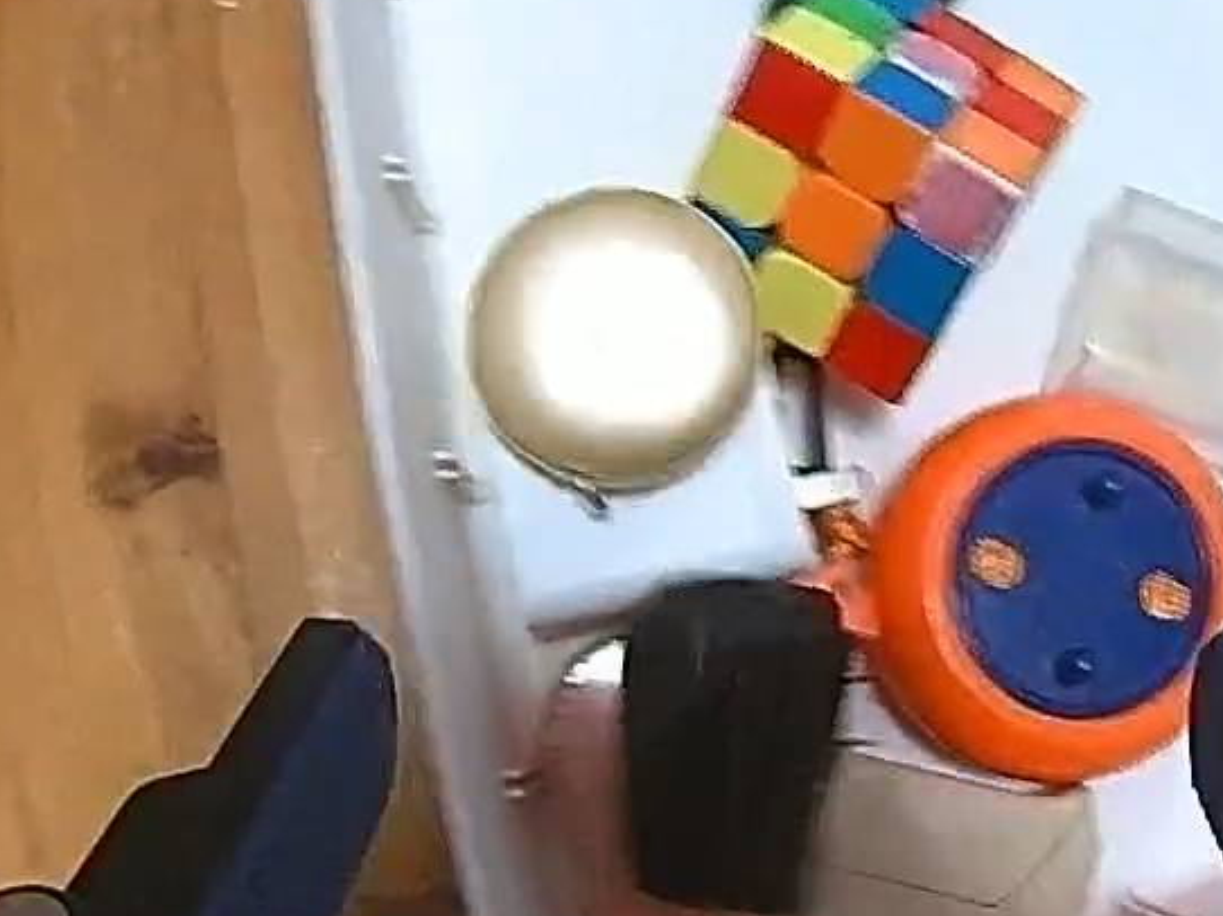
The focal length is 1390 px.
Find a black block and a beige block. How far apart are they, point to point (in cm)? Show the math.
Black block: at (718, 772), depth ≈ 22.6 cm
Beige block: at (944, 862), depth ≈ 24.7 cm
Gap in the image plane ≈ 5.0 cm
Depth gap = 24.7 - 22.6 = 2.1 cm
Total distance = sqrt(gap in the image plane^2 + depth gap^2) = sqrt(5.0^2 + 2.1^2) = 5.4 cm
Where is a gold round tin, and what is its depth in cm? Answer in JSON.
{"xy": [608, 335], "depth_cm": 24.7}
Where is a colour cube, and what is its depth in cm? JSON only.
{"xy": [890, 188], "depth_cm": 24.2}
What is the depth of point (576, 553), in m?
0.252
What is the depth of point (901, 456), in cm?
29.5
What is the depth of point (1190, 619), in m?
0.260
